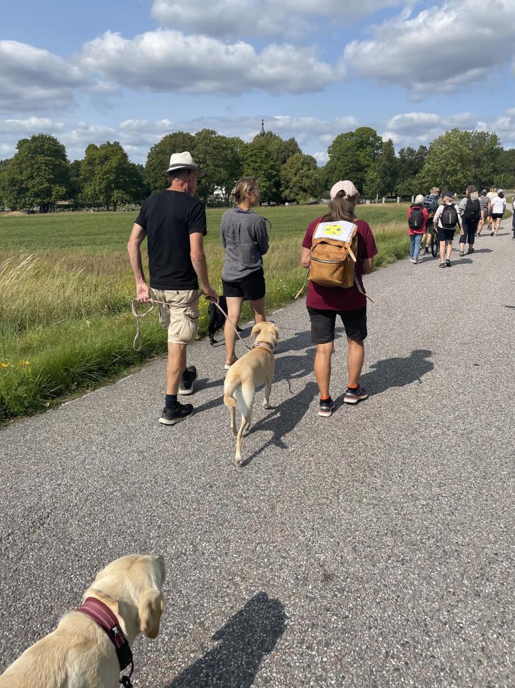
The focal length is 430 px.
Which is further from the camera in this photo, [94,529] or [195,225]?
[195,225]

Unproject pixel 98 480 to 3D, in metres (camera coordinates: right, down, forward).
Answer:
(-1.18, 1.01, 3.18)

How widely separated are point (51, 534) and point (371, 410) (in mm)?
2880

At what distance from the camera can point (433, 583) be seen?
87.4 inches

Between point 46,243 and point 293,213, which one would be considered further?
point 293,213

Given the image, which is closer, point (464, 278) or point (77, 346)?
point (77, 346)

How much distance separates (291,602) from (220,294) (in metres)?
6.95

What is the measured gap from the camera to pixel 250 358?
362cm

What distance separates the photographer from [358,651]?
1885mm

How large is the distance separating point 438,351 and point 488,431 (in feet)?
7.18

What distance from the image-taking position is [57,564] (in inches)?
94.8

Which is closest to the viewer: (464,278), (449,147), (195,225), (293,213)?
(195,225)

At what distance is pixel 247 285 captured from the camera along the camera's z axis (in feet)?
16.4

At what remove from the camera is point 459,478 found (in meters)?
3.09

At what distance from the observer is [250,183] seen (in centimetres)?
475

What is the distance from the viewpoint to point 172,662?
188 cm

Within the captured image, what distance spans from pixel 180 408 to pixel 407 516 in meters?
2.17

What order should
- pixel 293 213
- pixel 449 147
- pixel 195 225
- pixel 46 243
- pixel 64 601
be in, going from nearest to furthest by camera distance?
pixel 64 601
pixel 195 225
pixel 46 243
pixel 293 213
pixel 449 147

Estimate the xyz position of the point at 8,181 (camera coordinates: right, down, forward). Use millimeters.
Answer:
(-45510, -29666, 78501)

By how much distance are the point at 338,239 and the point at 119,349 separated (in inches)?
128

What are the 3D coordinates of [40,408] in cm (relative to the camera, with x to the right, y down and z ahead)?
(-220, 65, 434)

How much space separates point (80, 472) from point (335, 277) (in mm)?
2547

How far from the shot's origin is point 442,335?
6453 mm
